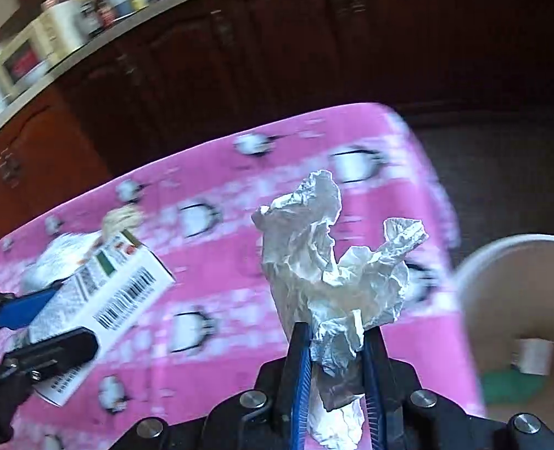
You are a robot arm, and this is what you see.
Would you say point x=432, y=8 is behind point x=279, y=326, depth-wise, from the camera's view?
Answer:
Yes.
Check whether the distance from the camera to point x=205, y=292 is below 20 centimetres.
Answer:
No.
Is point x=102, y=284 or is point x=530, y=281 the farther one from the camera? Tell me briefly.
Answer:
My answer is point x=530, y=281.
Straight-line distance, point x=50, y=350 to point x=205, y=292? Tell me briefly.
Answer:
I'd say 21.0 centimetres.
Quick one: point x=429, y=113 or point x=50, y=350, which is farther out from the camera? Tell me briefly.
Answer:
Point x=429, y=113, I'd say.
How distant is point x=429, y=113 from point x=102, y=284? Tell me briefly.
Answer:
134.2 centimetres
